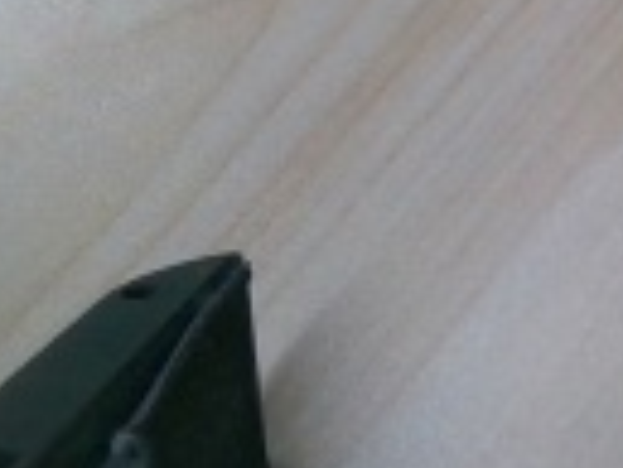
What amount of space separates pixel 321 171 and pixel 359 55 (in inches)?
0.68

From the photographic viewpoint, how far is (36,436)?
0.069m

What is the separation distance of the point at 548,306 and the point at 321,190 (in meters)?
0.030

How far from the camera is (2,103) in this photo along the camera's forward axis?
0.459 ft

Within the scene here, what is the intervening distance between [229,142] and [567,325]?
0.153 feet

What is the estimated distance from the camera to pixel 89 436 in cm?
7.2

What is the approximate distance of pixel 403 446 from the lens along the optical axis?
0.109 metres

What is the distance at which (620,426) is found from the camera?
105mm

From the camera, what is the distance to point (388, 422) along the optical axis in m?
0.110

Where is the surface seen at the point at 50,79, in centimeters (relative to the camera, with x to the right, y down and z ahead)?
(-3.1, -1.9, 14.0)

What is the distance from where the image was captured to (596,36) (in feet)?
0.420

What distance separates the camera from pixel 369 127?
12.8cm

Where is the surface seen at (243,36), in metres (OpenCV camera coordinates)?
(-0.008, -0.025, 0.138)

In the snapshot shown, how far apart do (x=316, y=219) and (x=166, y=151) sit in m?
0.021

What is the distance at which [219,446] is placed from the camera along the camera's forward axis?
0.283ft

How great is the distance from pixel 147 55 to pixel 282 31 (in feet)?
0.056

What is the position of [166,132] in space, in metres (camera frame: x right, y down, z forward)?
(-0.016, -0.012, 0.133)
